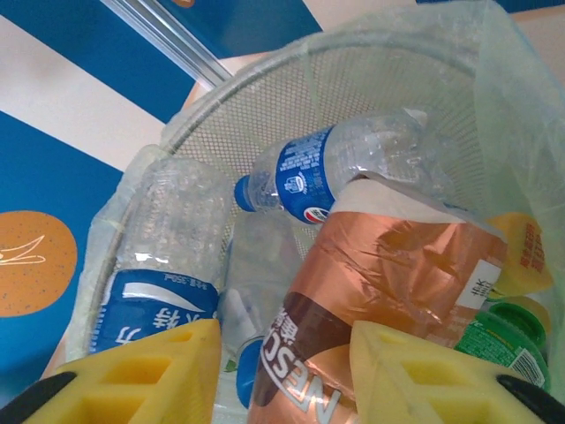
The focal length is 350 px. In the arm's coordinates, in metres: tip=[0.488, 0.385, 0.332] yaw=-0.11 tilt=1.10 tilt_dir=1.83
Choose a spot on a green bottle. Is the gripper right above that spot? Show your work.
Green bottle: at (503, 349)
Where the gripper would land: (309, 342)
Gap right in the image: about 0.040 m
Gap up in the image: about 0.008 m (measured parallel to the ground, though from here the point appears below the landing spot)
Image right, in the arm's axes = (cos(yaw), sin(yaw)) = (cos(-0.11), sin(-0.11)) = (0.994, -0.110)
Image up, in the arm's axes = (-sin(yaw), cos(yaw)) = (0.110, 0.994)
Move = gap right * image right + gap up * image up = 0.040 * (0.994, -0.110) + 0.008 * (0.110, 0.994) = (0.041, 0.004) m
Goal = tip + move = (0.488, 0.385) + (0.041, 0.004) = (0.529, 0.389) m
Length of the move = sqrt(0.041^2 + 0.004^2) = 0.041 m
Lined up (within 0.02 m)? 0.041 >= 0.02, so no
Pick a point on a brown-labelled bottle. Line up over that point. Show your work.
Brown-labelled bottle: at (388, 266)
Where the gripper would land: (309, 342)
Gap right in the image: about 0.027 m
Gap up in the image: about 0.017 m
Image right, in the arm's axes = (cos(yaw), sin(yaw)) = (cos(-0.11), sin(-0.11)) = (0.994, -0.110)
Image up, in the arm's axes = (-sin(yaw), cos(yaw)) = (0.110, 0.994)
Move = gap right * image right + gap up * image up = 0.027 * (0.994, -0.110) + 0.017 * (0.110, 0.994) = (0.029, 0.014) m
Goal = tip + move = (0.488, 0.385) + (0.029, 0.014) = (0.517, 0.399) m
Length of the move = sqrt(0.029^2 + 0.014^2) = 0.032 m
Lined up to begin with (within 0.02 m)? 0.032 >= 0.02, so no
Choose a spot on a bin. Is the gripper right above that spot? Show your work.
Bin: at (371, 49)
Where the gripper would land: (309, 342)
Gap right in the image: about 0.030 m
Gap up in the image: about 0.132 m
Image right, in the arm's axes = (cos(yaw), sin(yaw)) = (cos(-0.11), sin(-0.11)) = (0.994, -0.110)
Image up, in the arm's axes = (-sin(yaw), cos(yaw)) = (0.110, 0.994)
Move = gap right * image right + gap up * image up = 0.030 * (0.994, -0.110) + 0.132 * (0.110, 0.994) = (0.044, 0.128) m
Goal = tip + move = (0.488, 0.385) + (0.044, 0.128) = (0.532, 0.513) m
Length of the move = sqrt(0.044^2 + 0.128^2) = 0.135 m
Lined up (within 0.02 m)? 0.135 >= 0.02, so no
